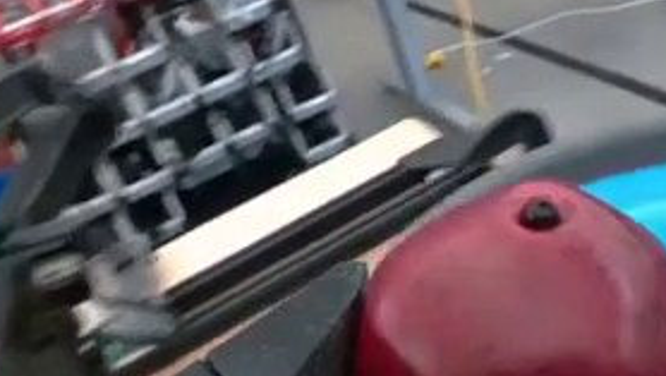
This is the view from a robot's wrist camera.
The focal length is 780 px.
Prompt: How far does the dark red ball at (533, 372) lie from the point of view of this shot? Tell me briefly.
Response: Its depth is about 0.08 m.

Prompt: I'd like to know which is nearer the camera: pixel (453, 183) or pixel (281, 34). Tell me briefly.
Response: Pixel (453, 183) is closest.

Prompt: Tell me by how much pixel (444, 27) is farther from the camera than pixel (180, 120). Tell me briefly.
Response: Estimated 1.09 m.

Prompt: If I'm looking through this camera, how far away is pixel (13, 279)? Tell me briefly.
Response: Around 0.46 m.

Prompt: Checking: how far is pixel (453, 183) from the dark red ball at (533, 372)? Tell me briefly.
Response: They're about 0.61 m apart.

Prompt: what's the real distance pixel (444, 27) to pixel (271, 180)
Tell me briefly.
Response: Looks like 1.35 m.

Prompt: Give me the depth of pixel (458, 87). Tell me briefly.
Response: Approximately 2.85 m.

